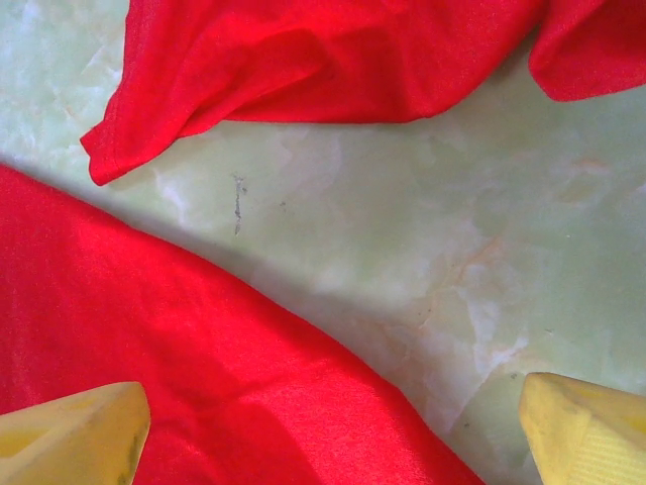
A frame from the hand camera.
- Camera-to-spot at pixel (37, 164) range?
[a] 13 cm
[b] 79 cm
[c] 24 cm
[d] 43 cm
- c
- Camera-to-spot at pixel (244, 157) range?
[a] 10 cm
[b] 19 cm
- b
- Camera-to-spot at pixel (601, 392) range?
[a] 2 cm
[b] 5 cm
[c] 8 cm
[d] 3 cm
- c
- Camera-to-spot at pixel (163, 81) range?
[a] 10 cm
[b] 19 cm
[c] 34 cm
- b
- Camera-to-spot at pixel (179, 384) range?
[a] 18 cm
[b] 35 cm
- a
